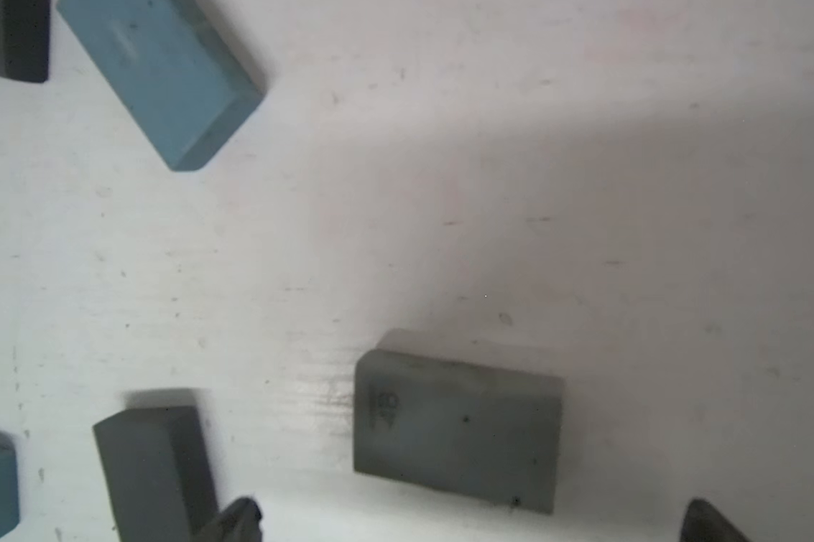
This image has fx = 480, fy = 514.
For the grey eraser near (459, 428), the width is 0.026 m.
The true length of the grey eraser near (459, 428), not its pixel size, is 0.044 m.
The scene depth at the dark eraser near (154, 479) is 0.121 m.
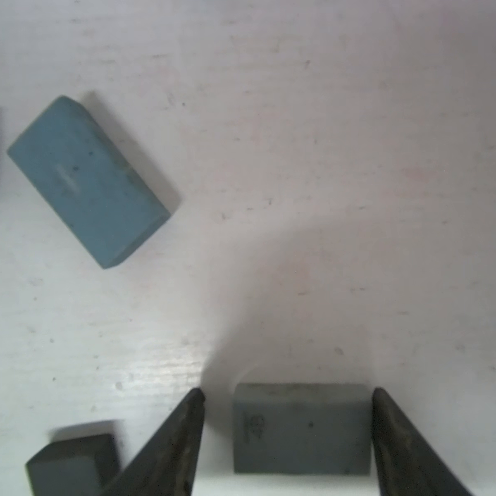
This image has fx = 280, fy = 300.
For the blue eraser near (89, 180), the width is 0.025 m.
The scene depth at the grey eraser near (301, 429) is 0.085 m.
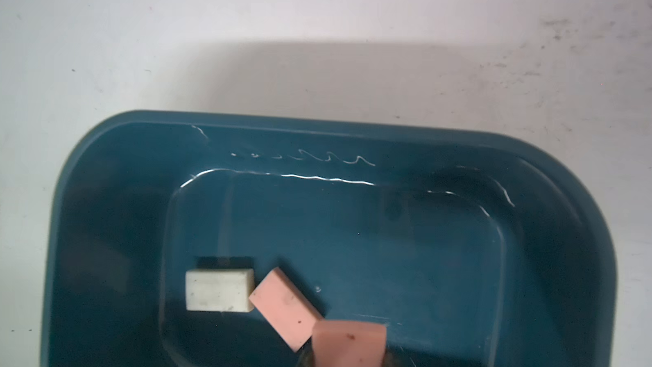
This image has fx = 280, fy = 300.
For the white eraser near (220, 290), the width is 0.026 m.
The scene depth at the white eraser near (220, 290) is 0.177 m.
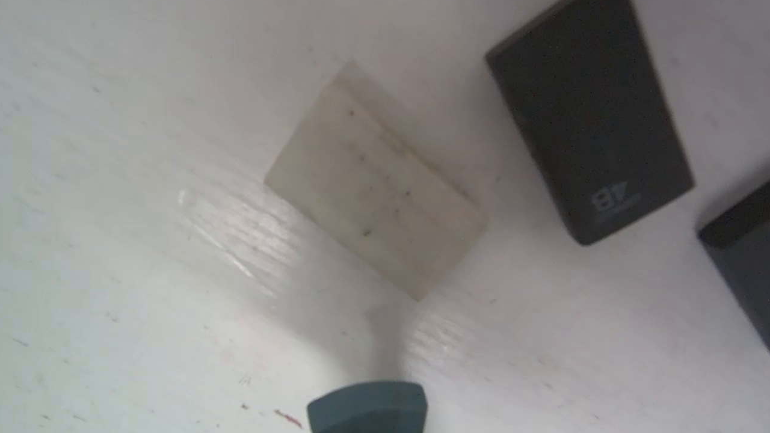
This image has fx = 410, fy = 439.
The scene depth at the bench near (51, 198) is 0.097 m.
